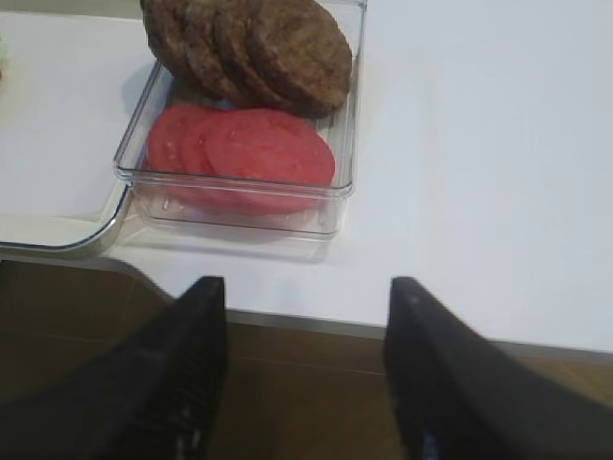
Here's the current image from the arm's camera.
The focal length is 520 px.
Operator: Tell me the width of the brown patty at x=297, y=46 in the real world.
Robot: roughly 7.9 centimeters
Operator: Give the 3D distance separating the brown patty at x=297, y=46 and the red tomato disc at x=252, y=143.
Robot: roughly 8.2 centimeters
